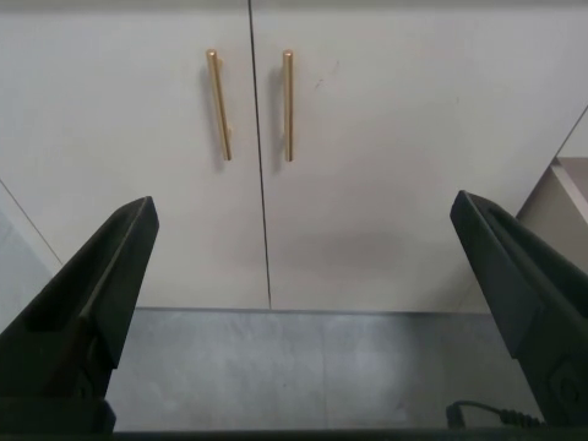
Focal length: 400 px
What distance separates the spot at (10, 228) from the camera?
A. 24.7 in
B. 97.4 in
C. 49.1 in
A

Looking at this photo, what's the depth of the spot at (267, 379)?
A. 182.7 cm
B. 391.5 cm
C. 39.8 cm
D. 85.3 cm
D

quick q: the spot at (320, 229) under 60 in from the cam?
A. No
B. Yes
B

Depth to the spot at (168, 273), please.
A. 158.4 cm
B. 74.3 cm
B

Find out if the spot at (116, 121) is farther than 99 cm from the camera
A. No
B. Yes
A

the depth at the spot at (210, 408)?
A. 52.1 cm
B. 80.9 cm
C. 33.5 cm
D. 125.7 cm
B

